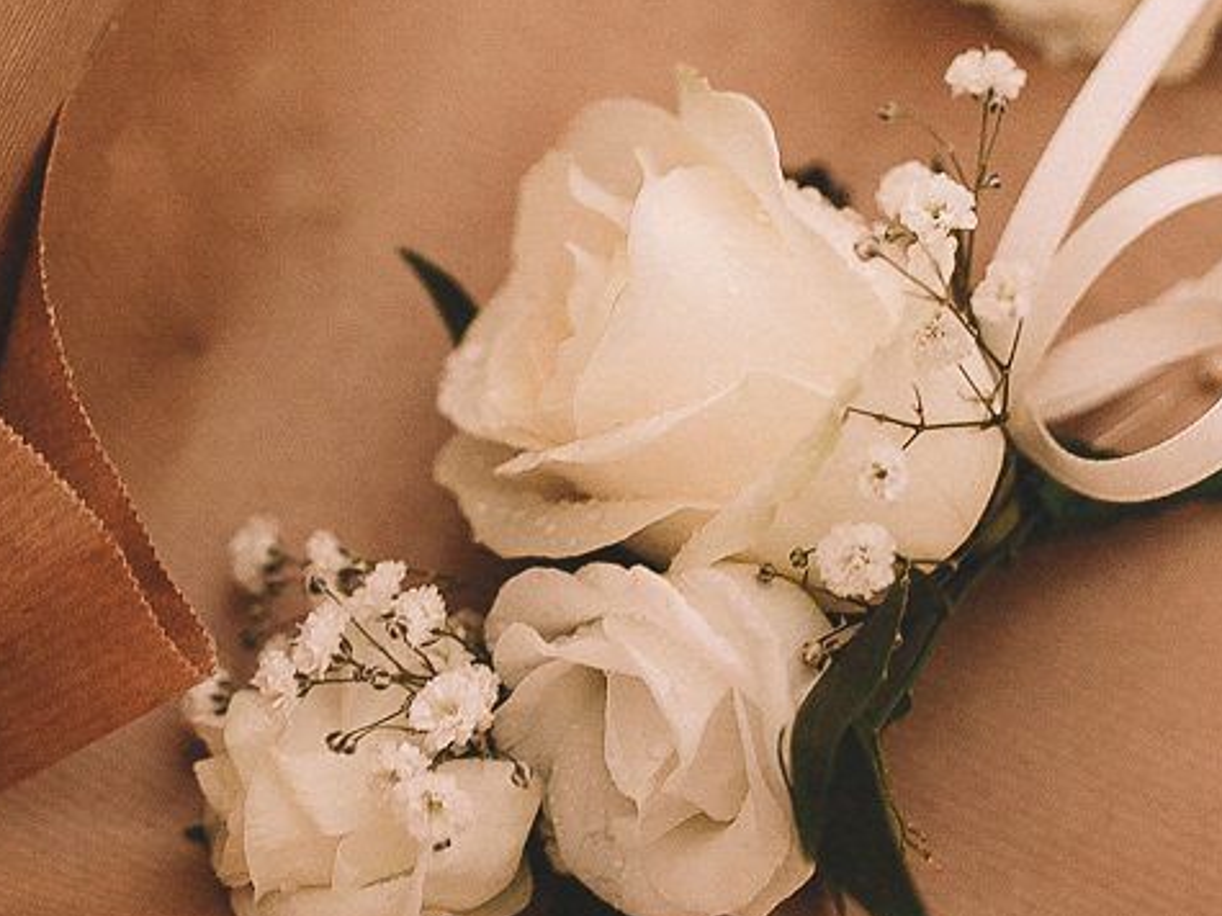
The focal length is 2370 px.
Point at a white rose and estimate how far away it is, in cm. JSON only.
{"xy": [698, 358], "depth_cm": 23.3}
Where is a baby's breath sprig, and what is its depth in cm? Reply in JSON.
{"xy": [950, 256], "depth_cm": 24.3}
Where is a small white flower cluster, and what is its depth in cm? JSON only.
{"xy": [358, 757], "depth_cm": 24.0}
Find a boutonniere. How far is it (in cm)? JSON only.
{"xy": [724, 521], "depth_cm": 23.5}
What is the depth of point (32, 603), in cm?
23.6
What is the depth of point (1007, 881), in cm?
26.8
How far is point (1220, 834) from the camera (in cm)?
27.1
